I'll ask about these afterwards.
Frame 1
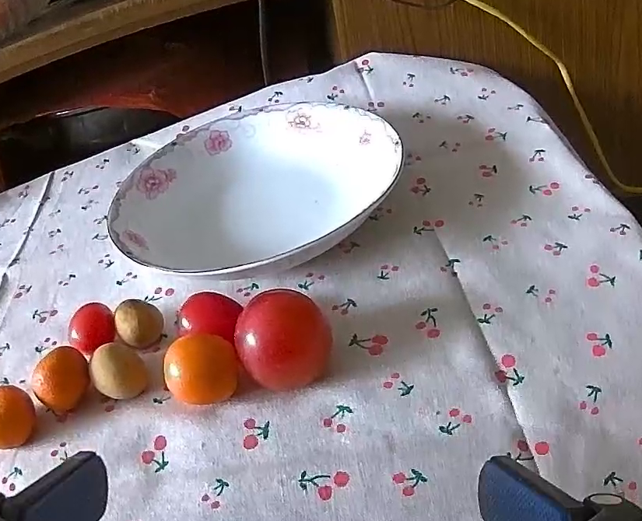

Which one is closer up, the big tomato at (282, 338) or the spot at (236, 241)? big tomato at (282, 338)
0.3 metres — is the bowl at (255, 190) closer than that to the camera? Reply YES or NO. NO
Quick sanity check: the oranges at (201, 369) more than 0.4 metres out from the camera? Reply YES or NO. NO
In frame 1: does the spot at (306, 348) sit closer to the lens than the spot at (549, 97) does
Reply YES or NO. YES
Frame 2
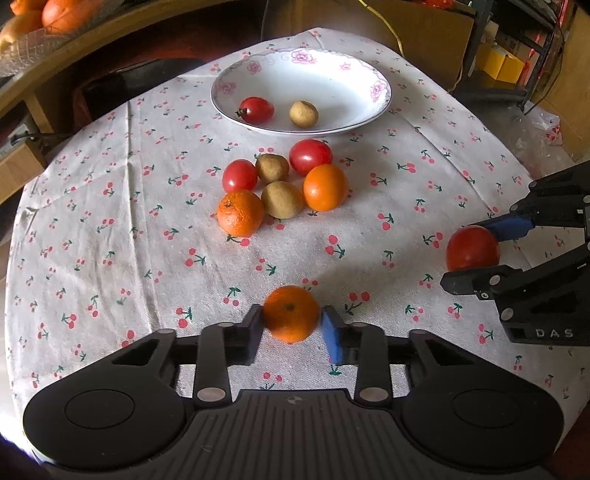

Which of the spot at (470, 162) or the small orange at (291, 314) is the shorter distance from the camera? small orange at (291, 314)
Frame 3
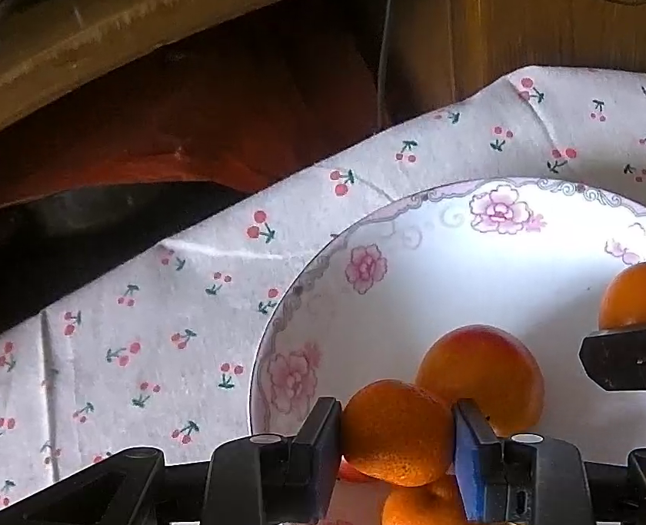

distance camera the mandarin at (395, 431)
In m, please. 0.132
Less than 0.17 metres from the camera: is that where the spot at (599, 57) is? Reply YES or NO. NO
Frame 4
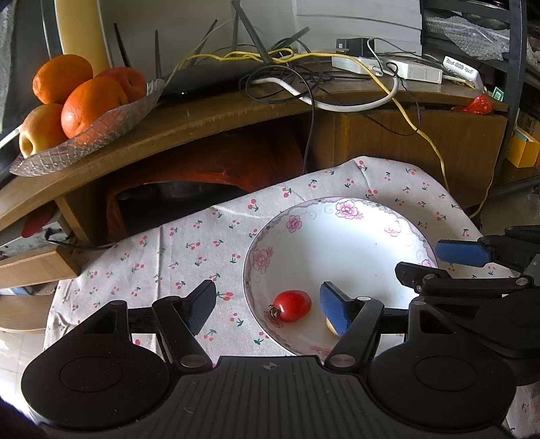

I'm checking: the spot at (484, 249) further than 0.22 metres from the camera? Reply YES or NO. NO
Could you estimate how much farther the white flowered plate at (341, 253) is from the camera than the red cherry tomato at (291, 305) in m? 0.059
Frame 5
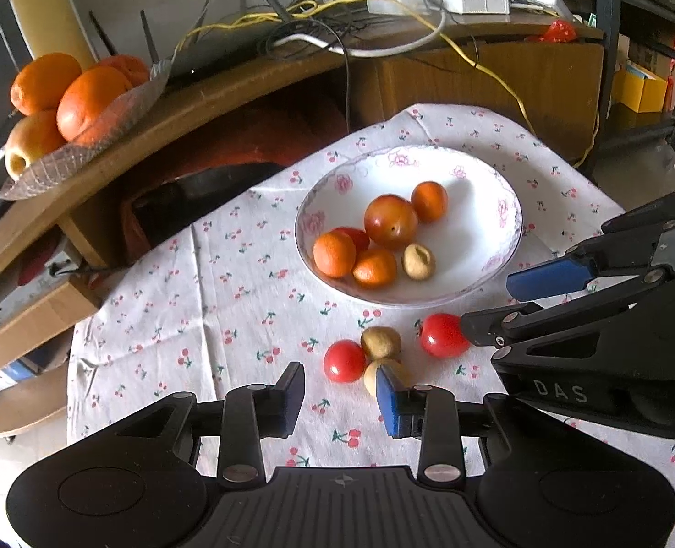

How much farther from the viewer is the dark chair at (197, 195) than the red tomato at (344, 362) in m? 0.215
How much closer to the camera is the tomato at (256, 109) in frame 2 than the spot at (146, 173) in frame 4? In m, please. 0.127
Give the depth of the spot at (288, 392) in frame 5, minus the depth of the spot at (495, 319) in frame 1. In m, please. -0.147
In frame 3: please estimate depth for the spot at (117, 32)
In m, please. 0.209
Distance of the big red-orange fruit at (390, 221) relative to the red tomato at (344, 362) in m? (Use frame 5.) 0.107
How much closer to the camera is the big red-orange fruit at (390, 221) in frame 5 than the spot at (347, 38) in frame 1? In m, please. 0.208
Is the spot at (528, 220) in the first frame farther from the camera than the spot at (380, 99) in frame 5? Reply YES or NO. NO
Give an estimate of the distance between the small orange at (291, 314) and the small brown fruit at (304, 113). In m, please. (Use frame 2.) 0.172
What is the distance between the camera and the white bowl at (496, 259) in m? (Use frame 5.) 0.221
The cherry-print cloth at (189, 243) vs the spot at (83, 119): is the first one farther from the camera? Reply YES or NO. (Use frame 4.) YES
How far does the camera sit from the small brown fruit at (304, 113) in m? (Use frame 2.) 0.219
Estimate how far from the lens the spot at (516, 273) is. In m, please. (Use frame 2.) 0.106
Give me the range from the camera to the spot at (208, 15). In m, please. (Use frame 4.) 0.434
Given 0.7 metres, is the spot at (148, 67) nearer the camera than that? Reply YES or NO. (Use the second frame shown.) YES
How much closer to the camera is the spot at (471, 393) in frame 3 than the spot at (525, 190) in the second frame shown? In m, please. 0.048
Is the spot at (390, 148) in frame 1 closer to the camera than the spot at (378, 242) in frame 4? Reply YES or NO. NO
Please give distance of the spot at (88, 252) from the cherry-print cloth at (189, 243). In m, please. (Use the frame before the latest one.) 0.172
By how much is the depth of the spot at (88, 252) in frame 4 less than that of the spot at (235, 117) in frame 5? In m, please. 0.104
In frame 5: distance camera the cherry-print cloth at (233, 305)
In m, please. 0.278
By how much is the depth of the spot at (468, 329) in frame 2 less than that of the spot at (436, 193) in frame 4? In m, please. 0.135
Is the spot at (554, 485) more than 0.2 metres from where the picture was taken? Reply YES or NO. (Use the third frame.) NO
